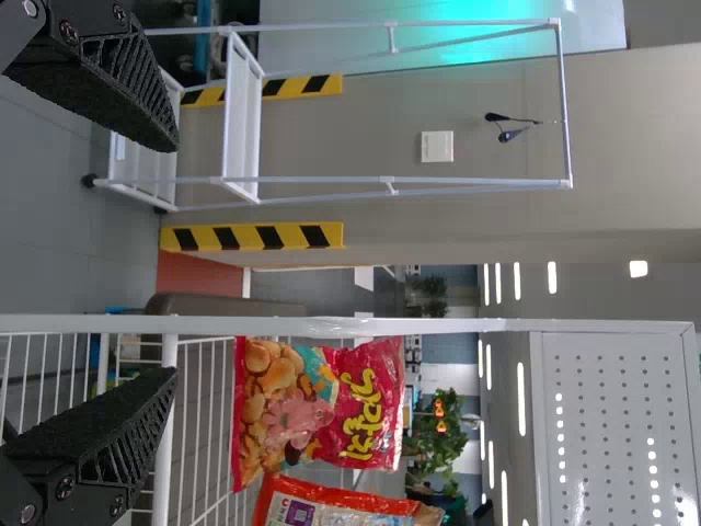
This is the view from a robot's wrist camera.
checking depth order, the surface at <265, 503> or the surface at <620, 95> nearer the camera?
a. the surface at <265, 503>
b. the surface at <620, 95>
a. the surface at <265, 503>
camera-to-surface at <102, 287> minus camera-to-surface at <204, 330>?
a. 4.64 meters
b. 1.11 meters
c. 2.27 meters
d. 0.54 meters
b. 1.11 meters
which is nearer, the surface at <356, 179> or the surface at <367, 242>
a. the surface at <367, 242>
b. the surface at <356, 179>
b. the surface at <356, 179>
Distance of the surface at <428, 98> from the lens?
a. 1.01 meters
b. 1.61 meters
b. 1.61 meters
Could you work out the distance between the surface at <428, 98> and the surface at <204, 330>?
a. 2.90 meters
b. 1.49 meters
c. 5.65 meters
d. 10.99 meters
b. 1.49 meters
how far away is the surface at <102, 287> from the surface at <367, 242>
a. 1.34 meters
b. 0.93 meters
b. 0.93 meters
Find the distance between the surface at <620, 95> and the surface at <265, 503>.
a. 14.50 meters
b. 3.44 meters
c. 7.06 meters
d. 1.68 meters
d. 1.68 meters
